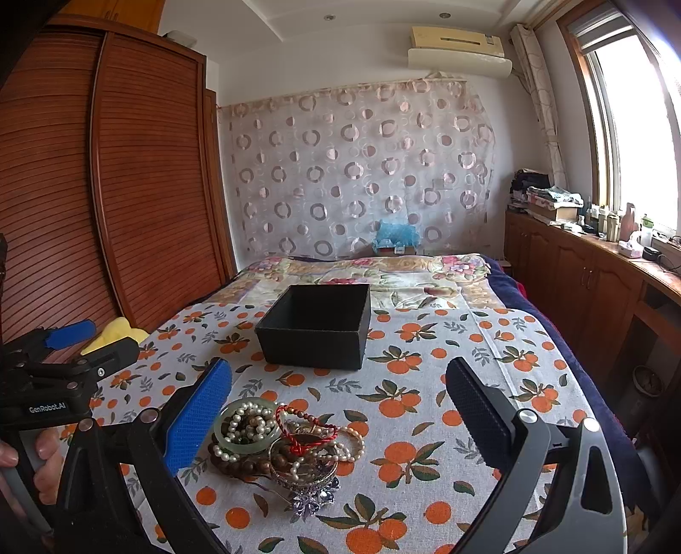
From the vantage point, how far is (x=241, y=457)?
0.189 metres

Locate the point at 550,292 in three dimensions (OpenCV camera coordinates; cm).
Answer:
(134.7, 3.6, 127.2)

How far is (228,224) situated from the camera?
2.298 meters

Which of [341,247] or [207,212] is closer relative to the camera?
[207,212]

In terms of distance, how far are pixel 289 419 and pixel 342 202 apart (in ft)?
6.655

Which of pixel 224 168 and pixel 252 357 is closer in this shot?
pixel 252 357

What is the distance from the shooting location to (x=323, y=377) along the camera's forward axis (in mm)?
298

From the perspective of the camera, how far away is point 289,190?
2.112 meters

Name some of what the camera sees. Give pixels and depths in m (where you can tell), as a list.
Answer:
- floral quilt (362,273): 1.388 m
- open black box (317,326)
- pale green bangle (246,431)

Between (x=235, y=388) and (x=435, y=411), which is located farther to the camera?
(x=235, y=388)

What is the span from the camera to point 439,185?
6.203ft

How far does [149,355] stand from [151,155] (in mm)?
960

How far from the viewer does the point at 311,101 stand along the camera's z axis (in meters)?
1.778

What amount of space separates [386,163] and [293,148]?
776mm

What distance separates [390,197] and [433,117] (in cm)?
78.5

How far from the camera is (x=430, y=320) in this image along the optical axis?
380 millimetres

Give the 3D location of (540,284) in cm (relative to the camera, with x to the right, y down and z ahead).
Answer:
(136.5, -1.9, 139.8)

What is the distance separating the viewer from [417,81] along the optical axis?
1567 millimetres
